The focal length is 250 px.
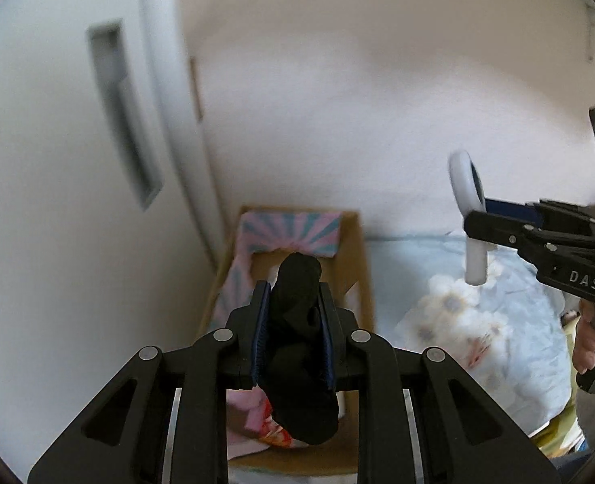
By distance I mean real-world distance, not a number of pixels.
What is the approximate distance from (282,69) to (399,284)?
360 mm

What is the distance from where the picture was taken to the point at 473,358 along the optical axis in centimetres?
28.0

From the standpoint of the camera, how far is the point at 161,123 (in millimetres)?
267

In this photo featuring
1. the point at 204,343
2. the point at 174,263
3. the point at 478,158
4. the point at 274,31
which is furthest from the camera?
the point at 174,263

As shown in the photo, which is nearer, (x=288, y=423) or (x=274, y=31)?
(x=288, y=423)

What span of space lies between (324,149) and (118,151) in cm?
25.9

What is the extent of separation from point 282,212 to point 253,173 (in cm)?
7.9

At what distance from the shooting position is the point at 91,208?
183mm

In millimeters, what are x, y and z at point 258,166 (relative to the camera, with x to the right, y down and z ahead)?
(-58, -111, 355)

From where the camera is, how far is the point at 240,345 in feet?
0.253

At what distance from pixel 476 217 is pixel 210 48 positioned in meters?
0.338

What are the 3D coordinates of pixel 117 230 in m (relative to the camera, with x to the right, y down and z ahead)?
(-0.198, -0.012, 0.223)

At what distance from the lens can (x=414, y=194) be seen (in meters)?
0.335

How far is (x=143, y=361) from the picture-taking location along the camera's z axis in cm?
6.1

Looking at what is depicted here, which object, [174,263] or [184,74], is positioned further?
[174,263]

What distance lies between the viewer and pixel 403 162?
0.305 metres

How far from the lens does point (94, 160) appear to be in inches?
6.90

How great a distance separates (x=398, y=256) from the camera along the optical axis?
0.417 metres

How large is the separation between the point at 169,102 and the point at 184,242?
0.704ft

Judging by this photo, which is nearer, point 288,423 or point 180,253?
point 288,423

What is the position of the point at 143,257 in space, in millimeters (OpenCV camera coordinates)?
(-193, 21, 271)

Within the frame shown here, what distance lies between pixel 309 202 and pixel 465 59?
31.0 centimetres

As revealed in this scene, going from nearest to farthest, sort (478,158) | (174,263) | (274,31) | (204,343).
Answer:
(204,343) → (274,31) → (478,158) → (174,263)
